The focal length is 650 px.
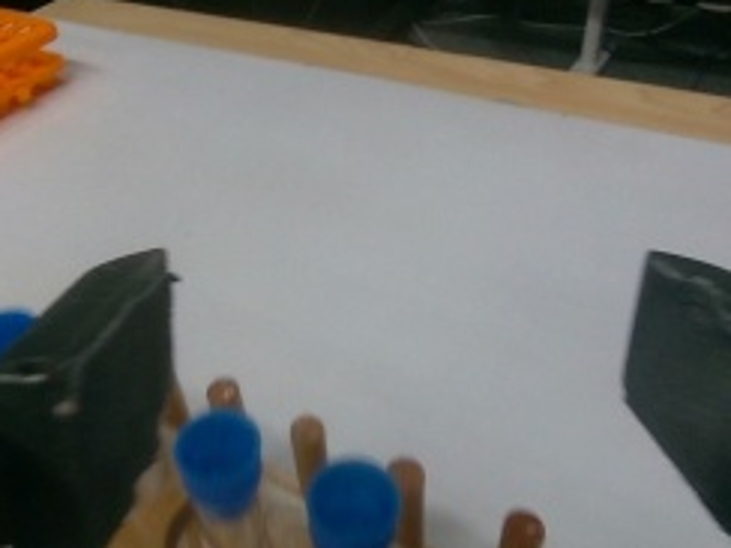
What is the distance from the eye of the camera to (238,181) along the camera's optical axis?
15.63 inches

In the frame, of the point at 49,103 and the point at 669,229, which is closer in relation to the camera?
the point at 669,229

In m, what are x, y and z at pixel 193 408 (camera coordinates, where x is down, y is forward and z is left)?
(0.057, 0.276, 0.074)

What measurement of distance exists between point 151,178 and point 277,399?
198 millimetres

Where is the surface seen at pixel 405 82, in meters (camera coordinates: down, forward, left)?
(-0.152, 0.513, -0.031)

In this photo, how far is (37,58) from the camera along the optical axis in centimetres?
48.9

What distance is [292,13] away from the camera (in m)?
1.651

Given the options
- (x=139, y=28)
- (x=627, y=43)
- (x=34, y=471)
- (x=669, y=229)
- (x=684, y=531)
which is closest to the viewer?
(x=34, y=471)

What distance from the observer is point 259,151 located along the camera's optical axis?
42.0 centimetres

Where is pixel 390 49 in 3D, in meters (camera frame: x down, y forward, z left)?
(-0.195, 0.560, -0.021)

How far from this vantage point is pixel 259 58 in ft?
1.710

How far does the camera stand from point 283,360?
11.49 inches

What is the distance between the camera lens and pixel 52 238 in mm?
367

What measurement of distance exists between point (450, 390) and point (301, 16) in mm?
1562

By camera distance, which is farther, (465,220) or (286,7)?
(286,7)

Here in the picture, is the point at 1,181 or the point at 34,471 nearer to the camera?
the point at 34,471

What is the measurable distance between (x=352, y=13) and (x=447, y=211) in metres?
1.490

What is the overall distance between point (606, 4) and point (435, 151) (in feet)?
4.799

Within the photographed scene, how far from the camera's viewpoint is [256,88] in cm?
48.2

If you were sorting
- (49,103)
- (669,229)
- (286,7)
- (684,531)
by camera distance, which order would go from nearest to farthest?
(684,531) < (669,229) < (49,103) < (286,7)

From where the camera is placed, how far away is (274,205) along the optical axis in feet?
1.234

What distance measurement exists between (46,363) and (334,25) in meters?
1.761

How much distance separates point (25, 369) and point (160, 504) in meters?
0.103
